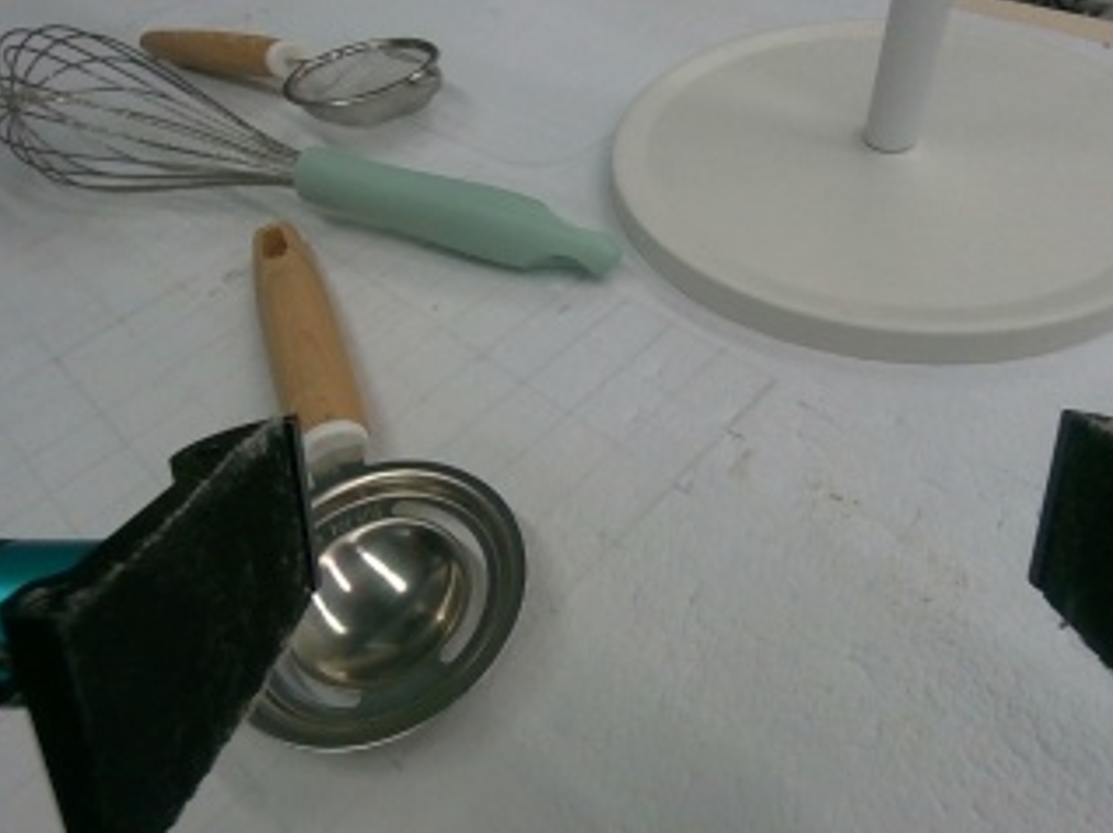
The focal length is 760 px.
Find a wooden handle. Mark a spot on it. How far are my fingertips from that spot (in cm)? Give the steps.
Where the fingertips would meet: at (652, 469), depth: about 11.2 cm
Wooden handle: at (309, 337), depth: about 22.5 cm
Forward = object depth - fingertip depth = 22.5 - 11.2 = 11.3 cm
Right of the fingertips: about -9.3 cm
Down from the fingertips: about -3.1 cm
Distance = sqrt(forward^2 + right^2 + down^2) = sqrt(11.3^2 + (-9.3)^2 + (-3.1)^2) = 15.0 cm
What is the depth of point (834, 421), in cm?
21.0
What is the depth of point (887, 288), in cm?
22.6
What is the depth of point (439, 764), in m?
0.161
